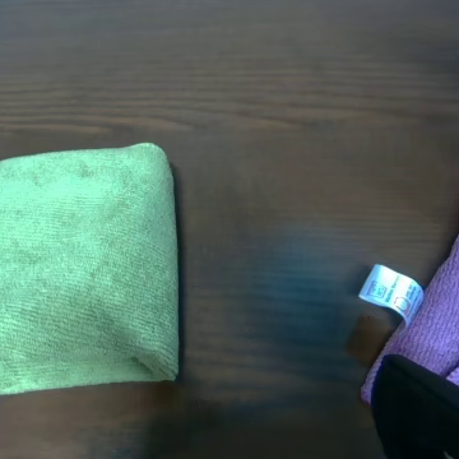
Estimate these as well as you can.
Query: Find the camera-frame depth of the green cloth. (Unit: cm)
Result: 19.3 cm
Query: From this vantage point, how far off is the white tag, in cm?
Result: 18.3 cm
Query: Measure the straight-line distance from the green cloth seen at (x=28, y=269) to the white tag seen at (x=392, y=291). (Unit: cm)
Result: 16.5 cm
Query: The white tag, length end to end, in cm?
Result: 2.6 cm
